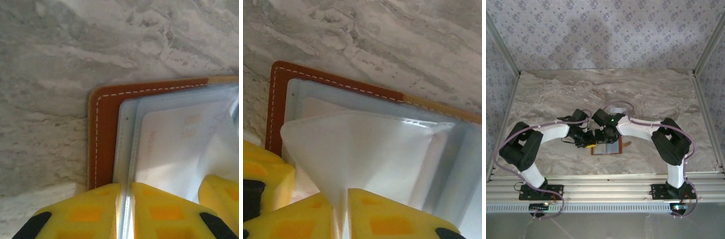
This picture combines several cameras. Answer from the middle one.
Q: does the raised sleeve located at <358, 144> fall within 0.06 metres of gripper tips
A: yes
